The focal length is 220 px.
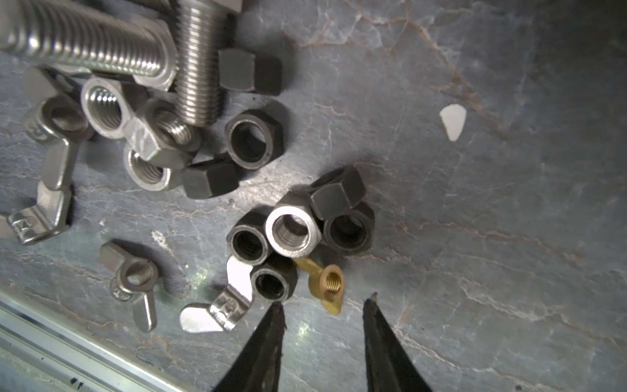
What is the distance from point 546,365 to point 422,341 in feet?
0.19

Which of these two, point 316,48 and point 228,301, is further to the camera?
point 228,301

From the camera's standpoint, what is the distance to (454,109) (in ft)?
0.27

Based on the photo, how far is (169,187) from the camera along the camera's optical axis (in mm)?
103

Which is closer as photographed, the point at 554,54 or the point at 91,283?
the point at 554,54

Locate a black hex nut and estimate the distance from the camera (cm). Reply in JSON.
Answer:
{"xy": [273, 282], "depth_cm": 11.5}

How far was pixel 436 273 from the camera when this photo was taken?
103mm

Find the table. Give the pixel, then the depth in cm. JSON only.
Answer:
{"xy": [475, 203], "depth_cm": 9.1}

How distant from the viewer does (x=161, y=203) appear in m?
0.12

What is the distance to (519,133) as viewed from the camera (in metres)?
0.08

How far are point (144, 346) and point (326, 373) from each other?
5.34 inches

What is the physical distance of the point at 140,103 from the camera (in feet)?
0.32

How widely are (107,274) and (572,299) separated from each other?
25.4cm

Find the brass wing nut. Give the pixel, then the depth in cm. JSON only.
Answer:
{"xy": [330, 283], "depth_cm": 10.3}

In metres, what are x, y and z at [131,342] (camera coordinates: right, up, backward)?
(-0.141, -0.106, -0.164)

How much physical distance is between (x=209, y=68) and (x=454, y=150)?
9.6 cm

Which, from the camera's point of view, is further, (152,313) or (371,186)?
(152,313)

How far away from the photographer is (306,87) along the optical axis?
0.292 feet

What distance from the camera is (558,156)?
81mm

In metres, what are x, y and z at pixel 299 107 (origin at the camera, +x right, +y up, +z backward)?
(-0.009, 0.031, -0.092)
